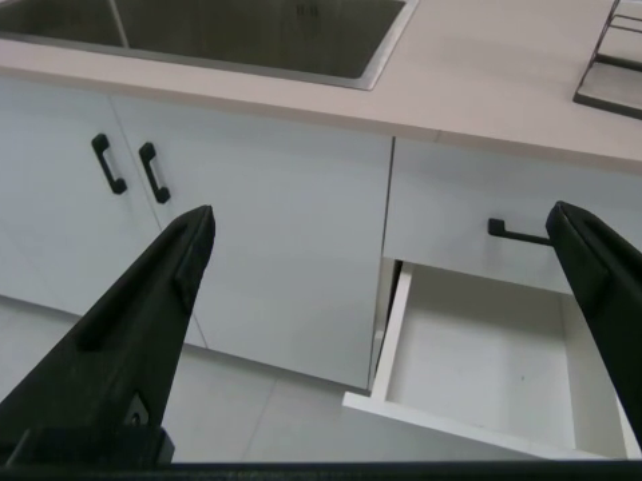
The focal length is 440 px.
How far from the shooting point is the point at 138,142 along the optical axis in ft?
2.146

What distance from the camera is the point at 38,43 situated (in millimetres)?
681

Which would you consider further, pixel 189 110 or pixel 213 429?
pixel 213 429

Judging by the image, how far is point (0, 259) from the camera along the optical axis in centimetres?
103.7

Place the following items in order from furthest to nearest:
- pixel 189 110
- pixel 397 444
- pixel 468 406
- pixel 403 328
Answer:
pixel 403 328 > pixel 468 406 > pixel 189 110 > pixel 397 444

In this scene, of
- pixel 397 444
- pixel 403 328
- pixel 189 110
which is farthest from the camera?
pixel 403 328

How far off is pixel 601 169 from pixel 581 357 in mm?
349

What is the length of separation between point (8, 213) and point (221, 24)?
0.569m

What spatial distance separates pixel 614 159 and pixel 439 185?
0.194 m

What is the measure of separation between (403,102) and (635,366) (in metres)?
0.488

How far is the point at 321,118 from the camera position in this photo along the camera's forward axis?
1.703 feet

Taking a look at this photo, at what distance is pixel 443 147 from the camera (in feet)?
1.676

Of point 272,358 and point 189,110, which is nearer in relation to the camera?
point 189,110

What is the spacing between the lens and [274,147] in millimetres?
586

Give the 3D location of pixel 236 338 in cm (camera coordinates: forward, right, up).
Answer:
(96.1, -18.2, -21.5)

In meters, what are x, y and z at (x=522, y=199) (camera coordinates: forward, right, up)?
(0.526, 0.250, 0.050)

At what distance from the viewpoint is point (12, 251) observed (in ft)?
3.265

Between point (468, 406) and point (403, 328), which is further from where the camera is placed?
point (403, 328)

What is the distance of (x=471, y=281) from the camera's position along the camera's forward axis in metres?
0.838

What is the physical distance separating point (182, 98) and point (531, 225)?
0.471m

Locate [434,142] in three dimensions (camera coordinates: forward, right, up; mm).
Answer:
(496, 130, 112)

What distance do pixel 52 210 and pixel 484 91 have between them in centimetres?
77.2

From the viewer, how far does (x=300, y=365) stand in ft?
3.158
